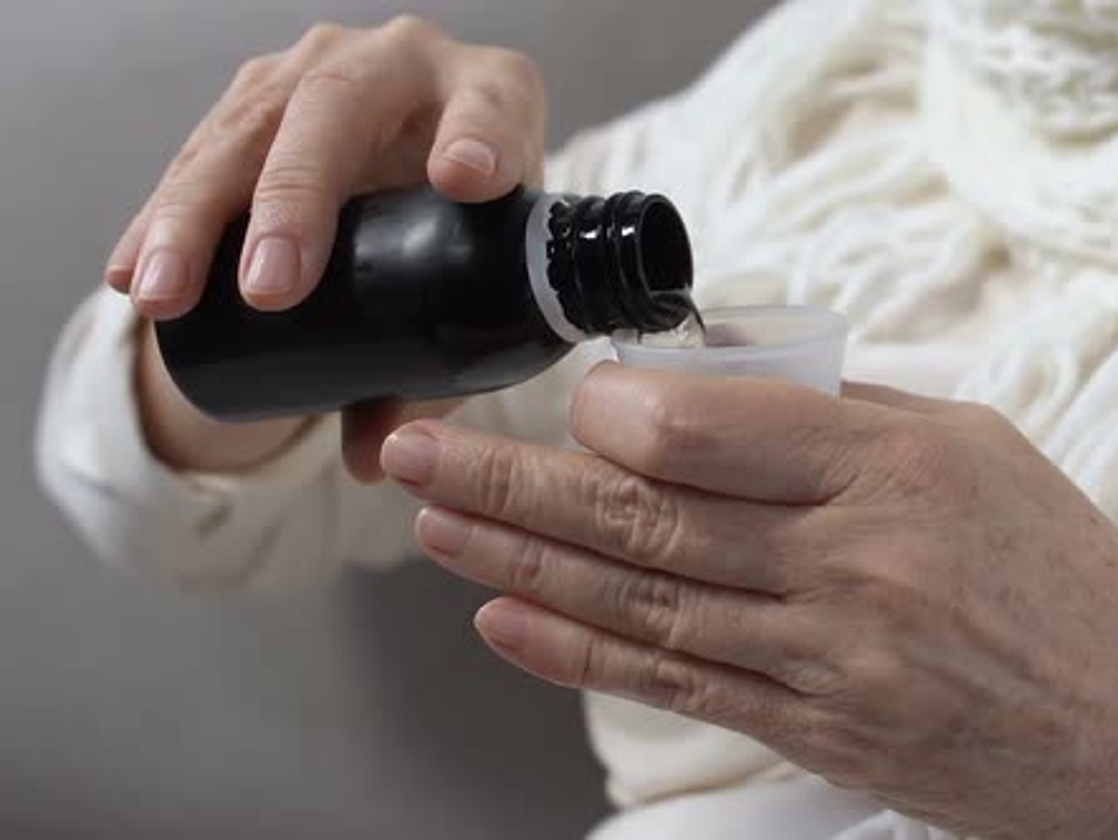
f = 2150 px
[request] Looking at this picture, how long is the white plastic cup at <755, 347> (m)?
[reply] Estimated 0.039 meters.
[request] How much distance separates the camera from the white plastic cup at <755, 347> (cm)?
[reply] Maybe 36.3 centimeters.
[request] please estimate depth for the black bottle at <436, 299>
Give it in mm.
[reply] About 369 millimeters from the camera.
